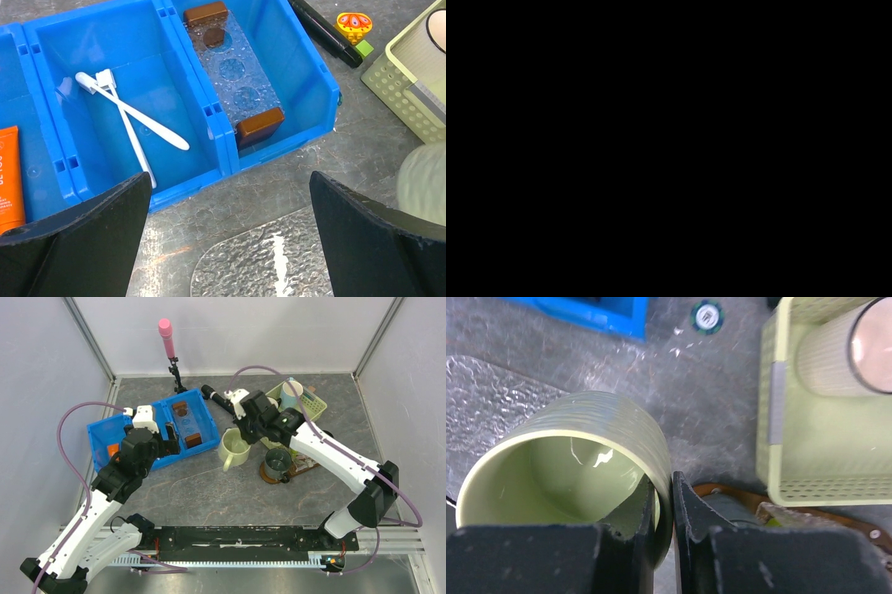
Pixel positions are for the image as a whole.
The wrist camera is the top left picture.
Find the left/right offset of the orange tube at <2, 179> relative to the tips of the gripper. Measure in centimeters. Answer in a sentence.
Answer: The sideways correction needed to align the end effector with the orange tube at <2, 179> is 27.4 cm left.
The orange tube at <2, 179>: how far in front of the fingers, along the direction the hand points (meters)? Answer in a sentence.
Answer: Projected onto the approach axis, the distance from the fingertips to the orange tube at <2, 179> comes to 0.096 m.
